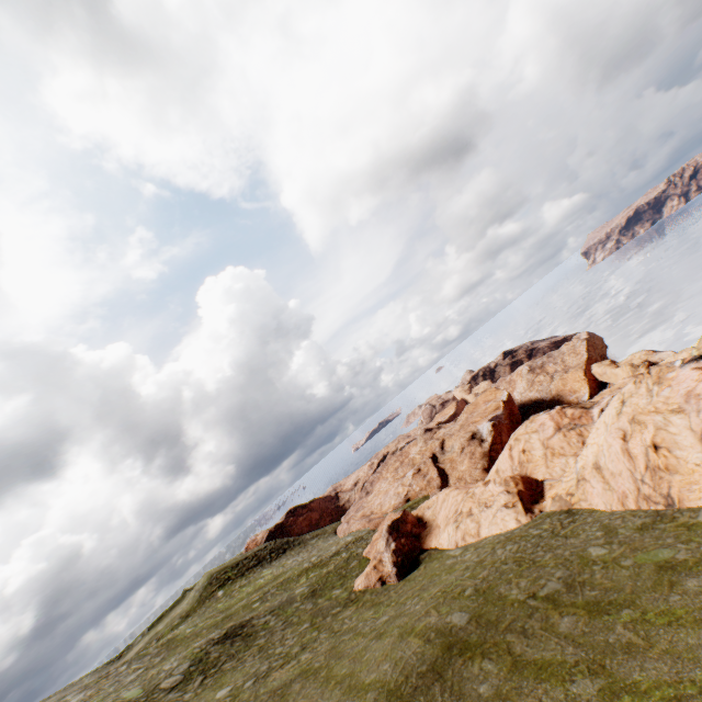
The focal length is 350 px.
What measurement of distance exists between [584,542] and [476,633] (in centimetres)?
770

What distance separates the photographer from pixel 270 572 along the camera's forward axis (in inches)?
1977

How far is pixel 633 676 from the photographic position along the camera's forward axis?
959cm

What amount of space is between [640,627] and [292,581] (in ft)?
117

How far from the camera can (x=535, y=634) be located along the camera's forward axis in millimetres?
12711

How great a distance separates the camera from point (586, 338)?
230 feet

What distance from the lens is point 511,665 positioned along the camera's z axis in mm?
11828

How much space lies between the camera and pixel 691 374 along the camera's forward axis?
60.4 ft

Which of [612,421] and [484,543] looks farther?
[484,543]

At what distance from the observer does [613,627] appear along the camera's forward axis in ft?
37.7

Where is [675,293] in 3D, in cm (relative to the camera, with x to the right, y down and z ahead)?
(7284, -1294, 7888)

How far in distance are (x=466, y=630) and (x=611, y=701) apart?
6.04 metres

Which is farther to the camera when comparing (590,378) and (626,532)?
(590,378)

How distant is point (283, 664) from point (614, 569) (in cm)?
1858

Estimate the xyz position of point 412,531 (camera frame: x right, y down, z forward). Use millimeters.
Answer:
(6240, 18169, 35344)

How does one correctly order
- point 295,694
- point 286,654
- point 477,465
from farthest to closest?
point 477,465, point 286,654, point 295,694

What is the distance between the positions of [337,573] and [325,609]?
758cm

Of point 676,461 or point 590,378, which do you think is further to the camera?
point 590,378

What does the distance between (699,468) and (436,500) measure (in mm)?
26577

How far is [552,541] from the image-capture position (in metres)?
19.1

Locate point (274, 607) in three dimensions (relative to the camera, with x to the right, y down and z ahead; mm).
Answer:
(-6685, 22461, 30781)

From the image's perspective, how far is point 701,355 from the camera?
1867 cm

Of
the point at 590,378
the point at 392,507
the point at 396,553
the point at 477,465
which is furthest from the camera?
the point at 590,378
